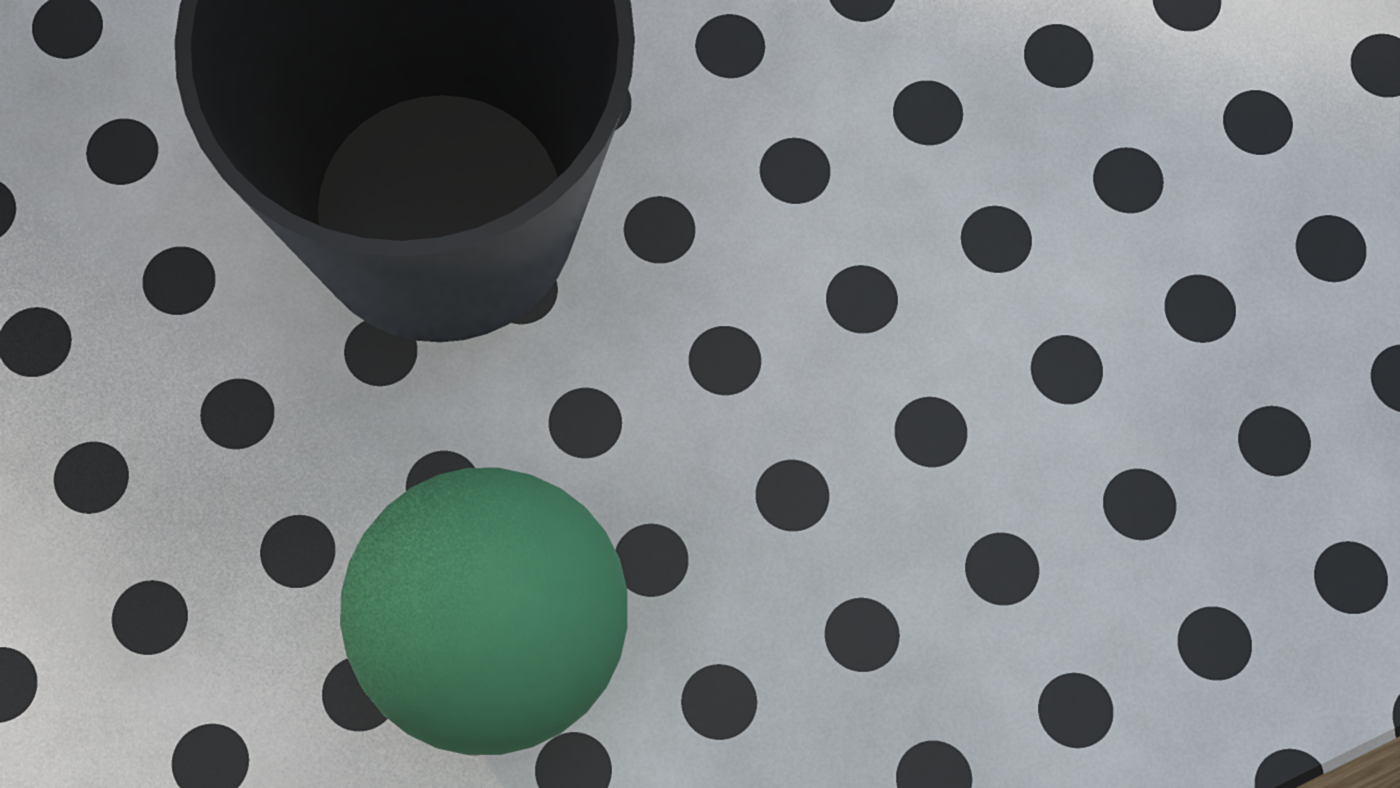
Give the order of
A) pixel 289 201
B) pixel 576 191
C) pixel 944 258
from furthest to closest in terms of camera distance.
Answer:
pixel 944 258 → pixel 289 201 → pixel 576 191

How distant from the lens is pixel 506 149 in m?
0.528

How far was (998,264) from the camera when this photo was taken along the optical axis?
0.528 m

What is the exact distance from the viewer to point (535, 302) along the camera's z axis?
519 mm

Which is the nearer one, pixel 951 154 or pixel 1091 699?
pixel 1091 699

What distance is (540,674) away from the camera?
45.0 cm

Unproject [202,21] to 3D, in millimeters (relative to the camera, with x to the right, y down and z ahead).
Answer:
(-93, -69, 446)

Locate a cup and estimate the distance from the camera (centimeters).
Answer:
(412, 141), 52.8 centimeters

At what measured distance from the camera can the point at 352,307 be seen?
50.5 cm

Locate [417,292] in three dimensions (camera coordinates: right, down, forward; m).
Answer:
(-0.055, -0.020, 0.463)

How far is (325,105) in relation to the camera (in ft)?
1.678

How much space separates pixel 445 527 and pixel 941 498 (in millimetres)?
117

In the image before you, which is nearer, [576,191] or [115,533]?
[576,191]

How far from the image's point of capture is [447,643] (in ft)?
1.462

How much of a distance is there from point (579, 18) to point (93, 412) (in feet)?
0.452

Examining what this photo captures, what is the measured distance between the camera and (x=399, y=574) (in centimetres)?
45.0

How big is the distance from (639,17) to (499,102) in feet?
0.130

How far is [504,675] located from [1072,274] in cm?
16.4
